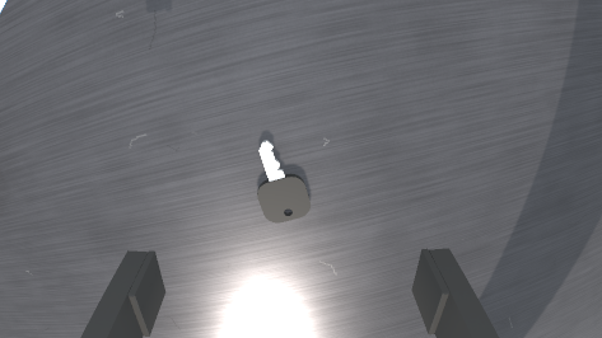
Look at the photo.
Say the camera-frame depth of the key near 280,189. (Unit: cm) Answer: 16.3 centimeters.
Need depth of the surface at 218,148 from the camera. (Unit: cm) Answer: 15.6 centimeters.
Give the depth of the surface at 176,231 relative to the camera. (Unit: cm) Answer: 17.3 centimeters.
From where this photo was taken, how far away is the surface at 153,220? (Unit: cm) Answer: 16.9 centimeters.
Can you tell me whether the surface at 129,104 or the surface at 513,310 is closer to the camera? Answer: The surface at 129,104.
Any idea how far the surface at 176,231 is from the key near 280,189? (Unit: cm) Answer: 5.8 centimeters.
